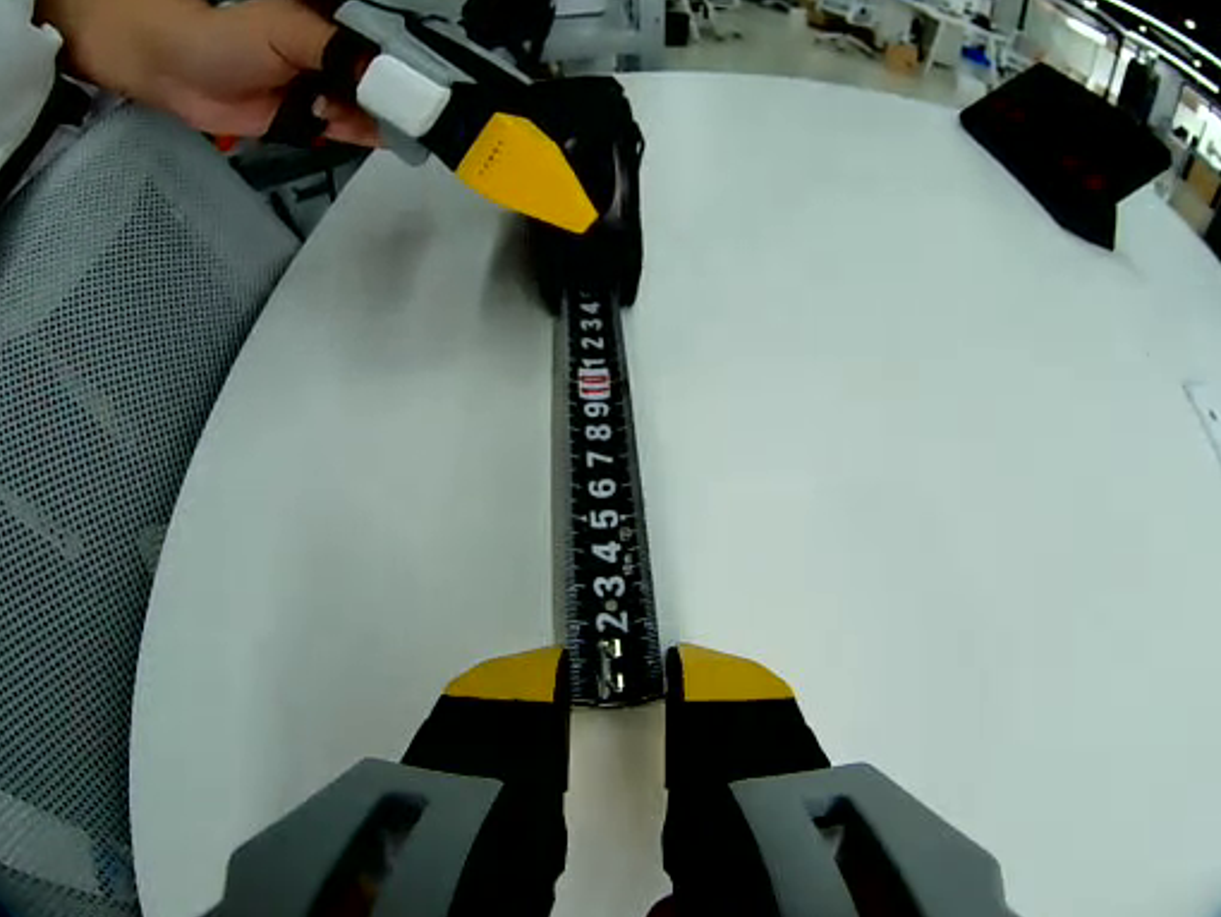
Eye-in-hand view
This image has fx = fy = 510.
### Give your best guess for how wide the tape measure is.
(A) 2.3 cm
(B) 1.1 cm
A

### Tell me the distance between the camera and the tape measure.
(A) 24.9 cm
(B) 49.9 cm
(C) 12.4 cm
C

